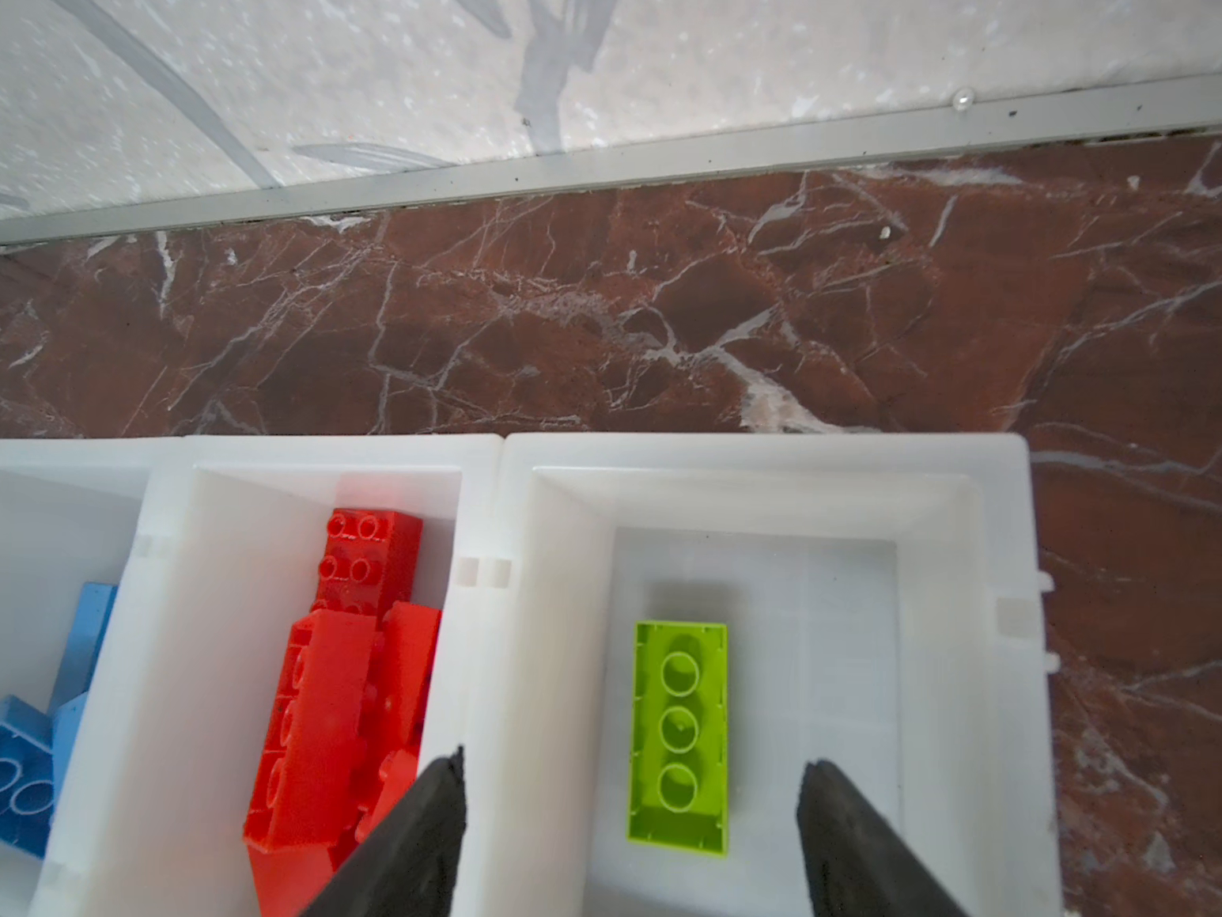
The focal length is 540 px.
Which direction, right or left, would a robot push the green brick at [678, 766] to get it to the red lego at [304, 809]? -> Left
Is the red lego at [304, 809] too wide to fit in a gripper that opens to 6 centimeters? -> Nope
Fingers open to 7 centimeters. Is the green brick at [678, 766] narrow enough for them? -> Yep
